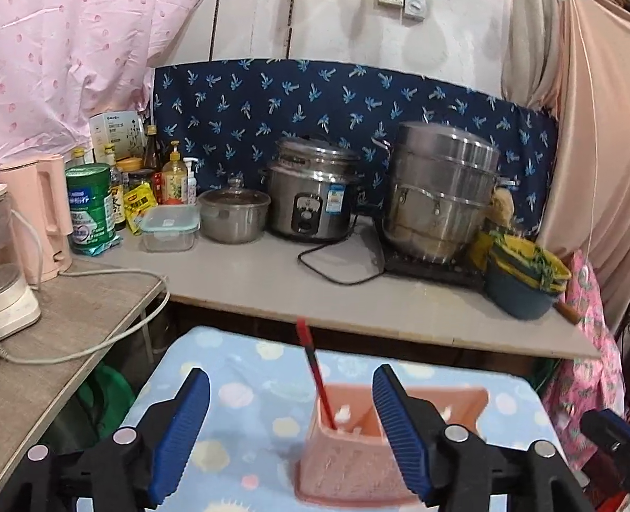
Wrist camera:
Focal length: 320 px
- Find the real distance, not the image one, between the pink perforated utensil holder at (352, 449) and the side shelf at (27, 365). No need to be exact. Tell me briefly.
- Roughly 429 mm in a straight line.
- Which one is more in the foreground, the red chopstick at (315, 365) or the side shelf at (27, 365)? Answer in a sentence.
- The closer one is the red chopstick.
- Does the camera see the pink perforated utensil holder at (352, 449) from a shorter distance than the surface at (248, 248)? Reply YES or NO.
- YES
- The steamer pot at (441, 192) — depth? No need to be exact. Tell me briefly.
- Maybe 674 mm.
- I want to know how far the counter at (341, 292) is from the camera. No need to be exact. Tell me briefly.
- Somewhere near 655 mm.
